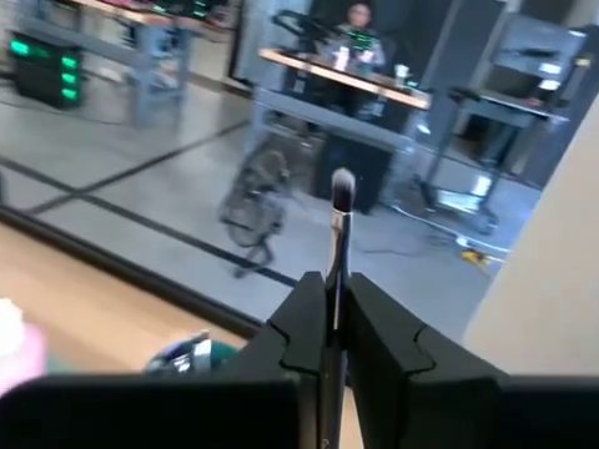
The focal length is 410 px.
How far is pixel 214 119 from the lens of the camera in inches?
155.39

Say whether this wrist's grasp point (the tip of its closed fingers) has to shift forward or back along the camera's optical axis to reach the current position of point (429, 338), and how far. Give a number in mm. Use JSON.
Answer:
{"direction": "back", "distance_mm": 40}

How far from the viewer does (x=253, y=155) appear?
7.280 ft

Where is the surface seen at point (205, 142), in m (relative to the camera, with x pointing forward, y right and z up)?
(3.354, -0.780, 0.678)

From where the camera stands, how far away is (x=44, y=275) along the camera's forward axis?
48.9 centimetres

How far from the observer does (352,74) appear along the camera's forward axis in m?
2.854

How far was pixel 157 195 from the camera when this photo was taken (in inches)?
95.60

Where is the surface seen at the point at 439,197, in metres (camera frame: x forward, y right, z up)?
(3.233, 1.121, 0.215)

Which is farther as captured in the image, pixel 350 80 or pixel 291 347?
pixel 350 80

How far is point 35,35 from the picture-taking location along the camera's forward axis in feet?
9.879

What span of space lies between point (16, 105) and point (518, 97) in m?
3.715

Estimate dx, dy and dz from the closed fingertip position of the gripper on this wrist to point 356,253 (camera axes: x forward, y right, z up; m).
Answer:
(2.315, 0.328, -0.157)

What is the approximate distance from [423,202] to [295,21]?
73.82 inches

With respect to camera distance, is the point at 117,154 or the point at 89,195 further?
the point at 117,154

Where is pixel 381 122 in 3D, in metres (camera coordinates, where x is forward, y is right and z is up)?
(2.980, 0.602, 0.749)

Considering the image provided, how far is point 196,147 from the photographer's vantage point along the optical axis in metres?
3.227

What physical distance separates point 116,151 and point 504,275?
2906 millimetres

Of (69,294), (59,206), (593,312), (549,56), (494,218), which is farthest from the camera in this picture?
(494,218)

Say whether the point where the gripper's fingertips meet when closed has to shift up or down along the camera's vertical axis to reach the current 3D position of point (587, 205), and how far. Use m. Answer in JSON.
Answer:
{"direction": "up", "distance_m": 0.029}

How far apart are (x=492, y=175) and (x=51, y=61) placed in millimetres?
3598

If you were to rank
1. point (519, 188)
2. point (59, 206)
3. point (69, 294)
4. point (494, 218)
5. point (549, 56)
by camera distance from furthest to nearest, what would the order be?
point (519, 188) > point (494, 218) > point (549, 56) > point (59, 206) > point (69, 294)

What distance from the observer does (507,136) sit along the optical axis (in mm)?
3181

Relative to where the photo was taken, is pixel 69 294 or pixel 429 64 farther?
pixel 429 64

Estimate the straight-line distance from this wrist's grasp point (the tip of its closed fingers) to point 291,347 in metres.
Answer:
0.045

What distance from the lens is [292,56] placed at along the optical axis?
2834mm

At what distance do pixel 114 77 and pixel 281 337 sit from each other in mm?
4377

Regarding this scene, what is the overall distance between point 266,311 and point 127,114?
2.474 meters
